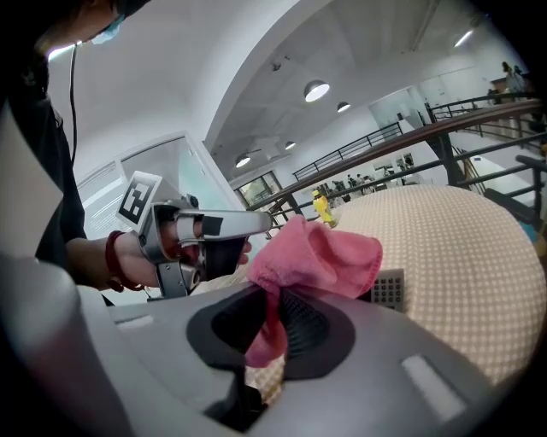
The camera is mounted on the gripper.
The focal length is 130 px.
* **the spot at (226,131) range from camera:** 4.09 meters
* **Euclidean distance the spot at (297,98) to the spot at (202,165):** 5.01 meters
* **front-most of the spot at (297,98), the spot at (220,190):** The spot at (220,190)
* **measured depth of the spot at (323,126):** 5.83 meters
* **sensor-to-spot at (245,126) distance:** 4.45 meters
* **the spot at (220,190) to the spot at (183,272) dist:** 1.88 meters
